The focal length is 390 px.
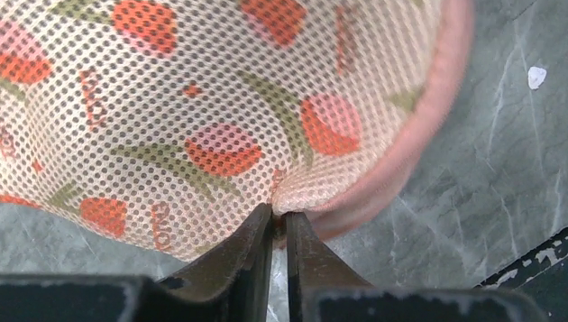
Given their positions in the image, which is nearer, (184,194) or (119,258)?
(184,194)

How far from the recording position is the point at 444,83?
0.387 feet

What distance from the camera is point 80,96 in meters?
0.141

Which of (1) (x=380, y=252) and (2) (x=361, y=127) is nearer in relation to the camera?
(2) (x=361, y=127)

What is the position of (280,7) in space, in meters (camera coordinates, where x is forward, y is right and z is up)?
(0.127, -0.001, 0.050)

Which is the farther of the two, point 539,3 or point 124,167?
point 539,3

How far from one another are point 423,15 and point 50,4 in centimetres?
12.2

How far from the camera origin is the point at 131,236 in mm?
153

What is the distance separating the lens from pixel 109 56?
0.137 meters

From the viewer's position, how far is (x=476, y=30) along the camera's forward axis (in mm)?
177

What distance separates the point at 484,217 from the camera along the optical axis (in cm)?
18.8

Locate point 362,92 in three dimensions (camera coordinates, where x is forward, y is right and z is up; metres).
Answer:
(0.127, 0.026, 0.022)

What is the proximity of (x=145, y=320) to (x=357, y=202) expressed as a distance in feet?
0.331

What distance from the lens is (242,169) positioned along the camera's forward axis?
5.83 inches

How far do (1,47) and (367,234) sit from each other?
0.167m

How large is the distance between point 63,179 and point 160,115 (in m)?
0.046

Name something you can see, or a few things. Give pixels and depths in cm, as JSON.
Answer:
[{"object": "laundry bag", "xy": [186, 83], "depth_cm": 14.1}]

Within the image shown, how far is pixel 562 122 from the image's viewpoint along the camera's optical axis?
18.1cm
